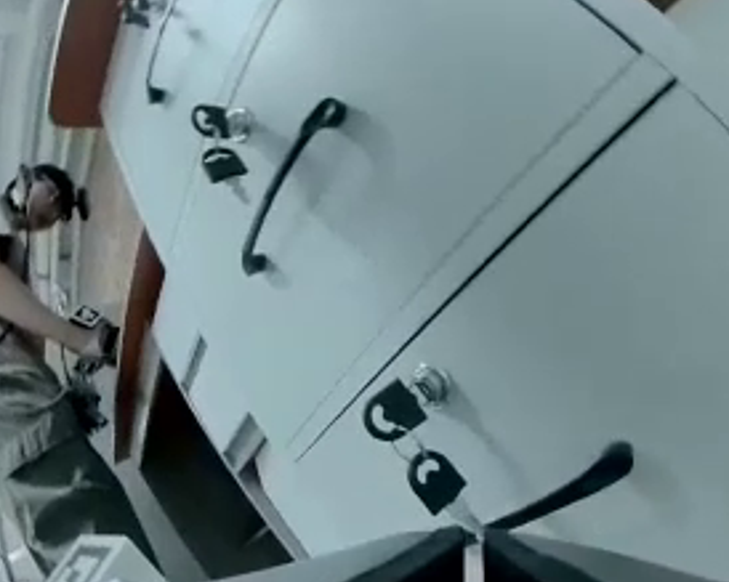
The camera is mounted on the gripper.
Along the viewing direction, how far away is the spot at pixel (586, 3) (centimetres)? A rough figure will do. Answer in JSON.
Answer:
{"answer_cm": 11}
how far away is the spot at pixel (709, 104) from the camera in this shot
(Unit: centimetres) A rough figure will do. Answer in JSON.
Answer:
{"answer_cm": 9}
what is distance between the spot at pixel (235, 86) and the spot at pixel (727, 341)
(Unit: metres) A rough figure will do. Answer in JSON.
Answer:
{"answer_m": 0.28}
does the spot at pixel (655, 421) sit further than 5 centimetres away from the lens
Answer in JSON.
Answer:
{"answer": true}
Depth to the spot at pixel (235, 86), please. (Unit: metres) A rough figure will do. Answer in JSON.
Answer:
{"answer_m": 0.24}
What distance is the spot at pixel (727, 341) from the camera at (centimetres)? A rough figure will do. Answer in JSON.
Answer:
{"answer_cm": 9}
